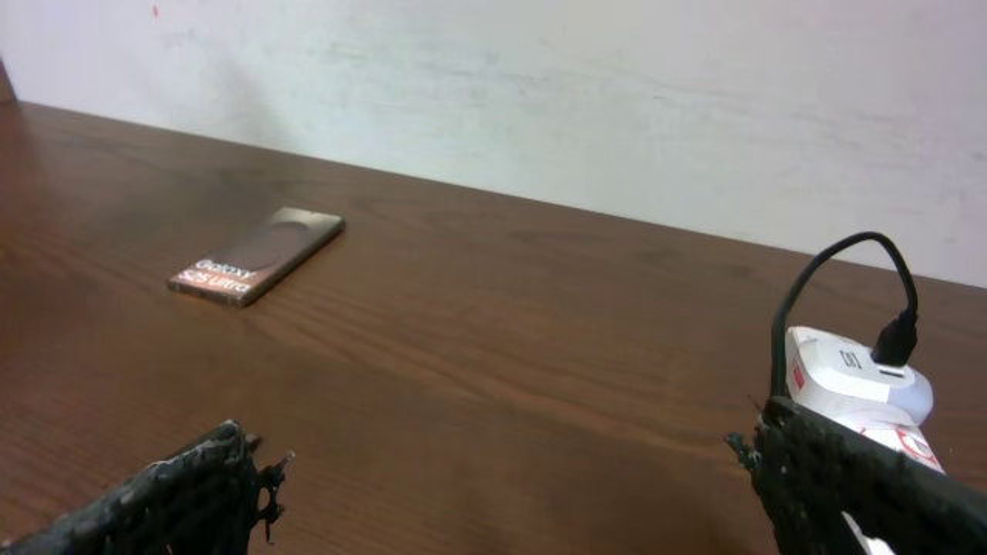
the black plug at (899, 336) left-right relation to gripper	right
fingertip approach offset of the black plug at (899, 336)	180 millimeters
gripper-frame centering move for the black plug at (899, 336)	right: 241 millimeters / down: 83 millimeters
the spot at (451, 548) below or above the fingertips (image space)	below
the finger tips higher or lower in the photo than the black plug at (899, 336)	lower
